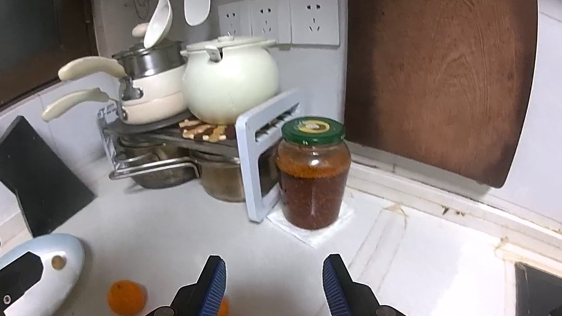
If the photo were mistakenly rotated 180 degrees and then flipped top-to-bottom, which side of centre would the brown cutting board at [441, 38] be on, right or left? Left
Within the frame, could more equal-width items be lined up side by side to the right of the brown cutting board at [441, 38] than to its left? No
